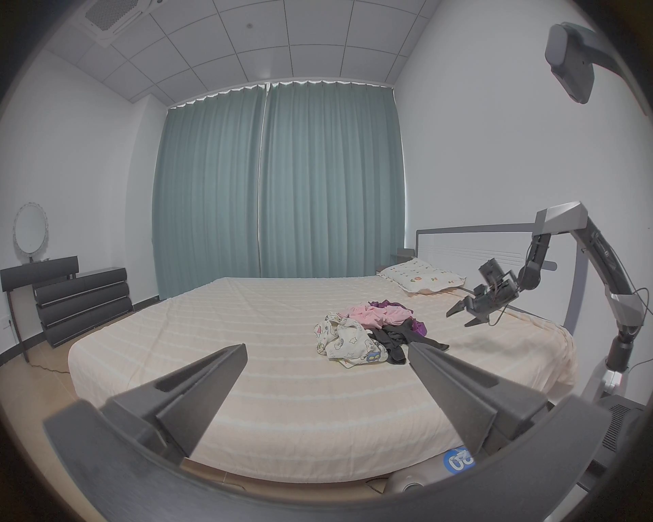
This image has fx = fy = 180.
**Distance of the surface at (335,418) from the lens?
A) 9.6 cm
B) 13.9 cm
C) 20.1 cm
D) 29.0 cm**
D

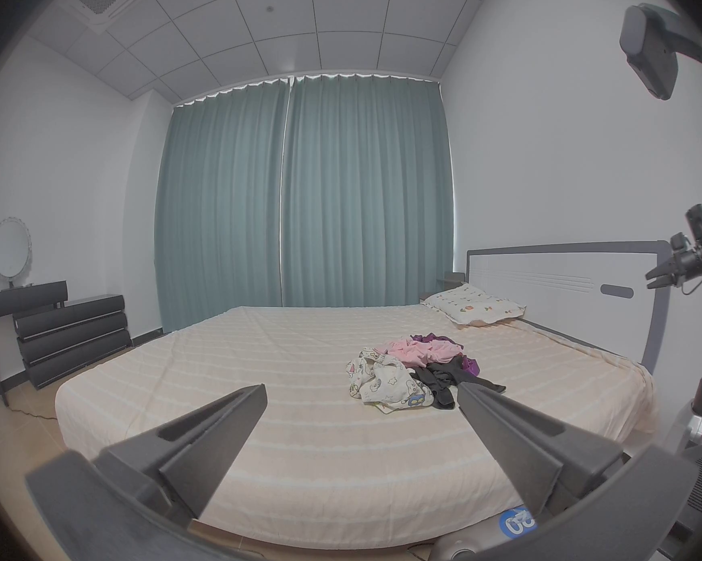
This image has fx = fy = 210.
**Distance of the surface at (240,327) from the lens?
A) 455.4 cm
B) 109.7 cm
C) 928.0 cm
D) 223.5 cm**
B

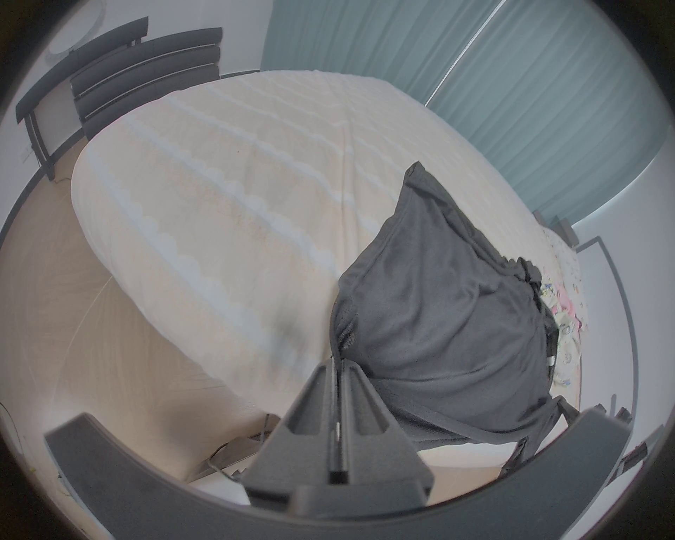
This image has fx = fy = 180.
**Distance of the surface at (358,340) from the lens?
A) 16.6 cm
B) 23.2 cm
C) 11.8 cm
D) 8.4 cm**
C

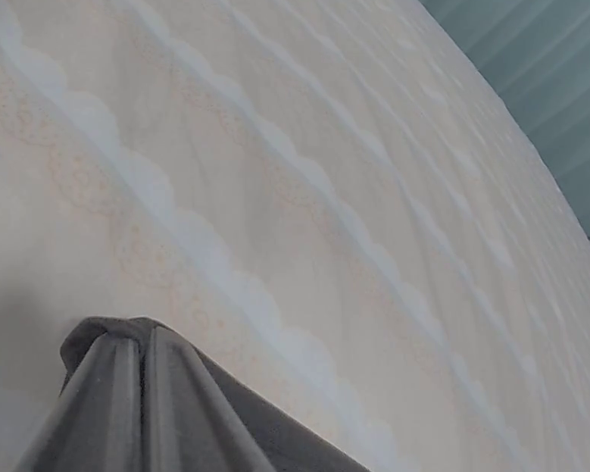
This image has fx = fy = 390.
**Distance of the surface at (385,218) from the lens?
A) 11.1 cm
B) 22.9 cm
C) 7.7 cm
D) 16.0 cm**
B

